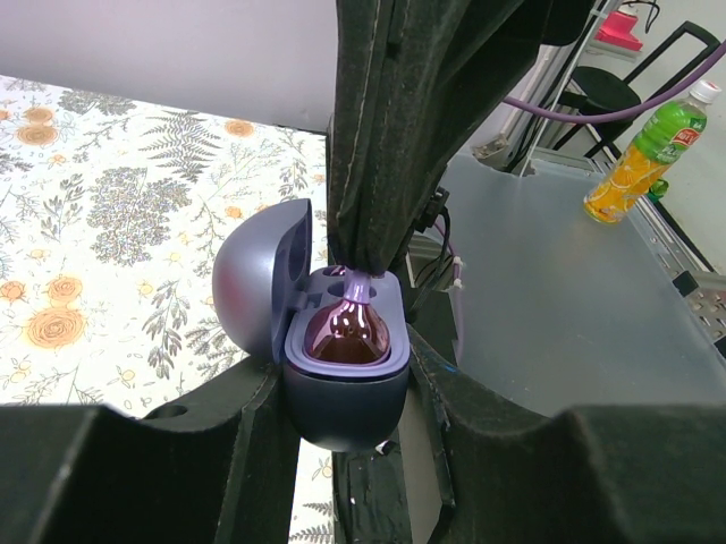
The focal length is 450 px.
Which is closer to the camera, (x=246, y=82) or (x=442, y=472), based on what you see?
(x=442, y=472)

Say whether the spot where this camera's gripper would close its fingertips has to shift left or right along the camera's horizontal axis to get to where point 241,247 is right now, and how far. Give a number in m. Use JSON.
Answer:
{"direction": "left", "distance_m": 0.021}

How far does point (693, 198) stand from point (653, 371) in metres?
1.879

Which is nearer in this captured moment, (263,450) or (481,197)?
(263,450)

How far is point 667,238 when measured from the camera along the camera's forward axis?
28.10 inches

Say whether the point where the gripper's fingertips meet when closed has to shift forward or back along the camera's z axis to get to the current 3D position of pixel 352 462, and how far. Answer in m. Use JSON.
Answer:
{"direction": "forward", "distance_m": 0.210}

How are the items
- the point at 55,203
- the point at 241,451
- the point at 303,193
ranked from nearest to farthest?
the point at 241,451 < the point at 55,203 < the point at 303,193

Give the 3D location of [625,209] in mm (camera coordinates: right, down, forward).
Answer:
(413, -102, 671)

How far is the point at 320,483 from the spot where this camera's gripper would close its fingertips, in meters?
0.239

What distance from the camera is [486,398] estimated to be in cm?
8.2

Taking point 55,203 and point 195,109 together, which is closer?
point 55,203

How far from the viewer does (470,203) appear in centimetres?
64.6

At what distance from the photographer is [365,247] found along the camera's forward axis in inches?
3.45

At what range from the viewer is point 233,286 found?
8.6 centimetres

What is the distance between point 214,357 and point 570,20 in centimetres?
35.4

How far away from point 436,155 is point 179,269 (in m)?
0.388

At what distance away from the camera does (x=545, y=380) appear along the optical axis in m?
0.466

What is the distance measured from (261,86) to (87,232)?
0.338 meters

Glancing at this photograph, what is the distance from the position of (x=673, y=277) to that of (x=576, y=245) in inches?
6.13

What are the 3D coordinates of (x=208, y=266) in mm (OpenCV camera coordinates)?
(-148, -9, 450)

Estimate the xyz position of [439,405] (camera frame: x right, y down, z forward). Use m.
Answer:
(0.015, 0.023, 0.079)

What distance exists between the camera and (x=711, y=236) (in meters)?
1.841

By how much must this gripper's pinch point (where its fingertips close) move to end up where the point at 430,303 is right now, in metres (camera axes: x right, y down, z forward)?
(0.086, 0.012, 0.343)

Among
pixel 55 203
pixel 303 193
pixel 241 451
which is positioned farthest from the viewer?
pixel 303 193

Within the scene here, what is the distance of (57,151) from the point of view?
0.503 meters

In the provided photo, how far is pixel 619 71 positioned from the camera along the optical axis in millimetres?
1737
